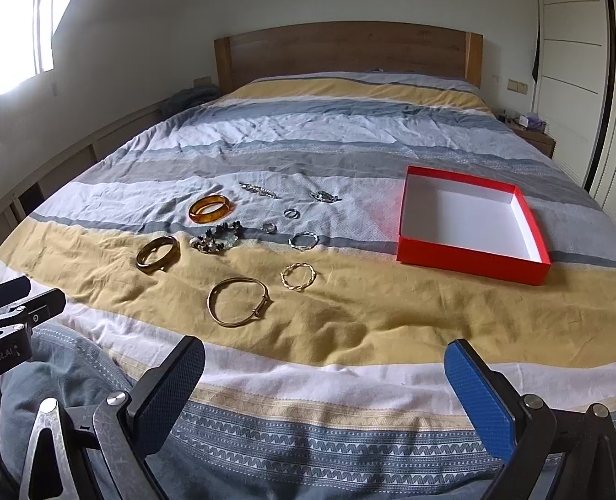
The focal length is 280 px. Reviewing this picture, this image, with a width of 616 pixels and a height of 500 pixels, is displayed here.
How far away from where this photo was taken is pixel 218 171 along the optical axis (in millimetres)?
607

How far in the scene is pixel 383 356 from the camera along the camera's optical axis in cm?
23.7

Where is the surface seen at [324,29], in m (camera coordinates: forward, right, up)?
(1.445, 0.083, 1.461)

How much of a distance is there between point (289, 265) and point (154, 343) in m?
0.186

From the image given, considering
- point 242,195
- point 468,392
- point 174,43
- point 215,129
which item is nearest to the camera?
point 468,392

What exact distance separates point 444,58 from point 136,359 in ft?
6.772

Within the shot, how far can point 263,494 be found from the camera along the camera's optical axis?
15.1cm

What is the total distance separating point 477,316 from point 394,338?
3.69 inches

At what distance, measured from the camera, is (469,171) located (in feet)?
1.702

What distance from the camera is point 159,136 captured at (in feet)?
3.315

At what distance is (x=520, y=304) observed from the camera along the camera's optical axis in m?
0.245

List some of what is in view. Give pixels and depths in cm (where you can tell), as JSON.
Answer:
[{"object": "red box", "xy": [472, 260], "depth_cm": 28.6}, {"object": "small twisted gold ring", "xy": [298, 277]}, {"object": "thin gold bangle", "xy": [239, 302]}]

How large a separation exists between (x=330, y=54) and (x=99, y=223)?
1.735 m

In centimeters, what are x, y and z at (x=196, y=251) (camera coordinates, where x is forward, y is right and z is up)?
(37.1, -15.5, -0.2)

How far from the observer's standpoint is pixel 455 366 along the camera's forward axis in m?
0.091

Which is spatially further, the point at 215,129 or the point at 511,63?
the point at 511,63

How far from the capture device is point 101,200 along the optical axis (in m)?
0.577

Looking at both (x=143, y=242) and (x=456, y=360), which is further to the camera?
(x=143, y=242)
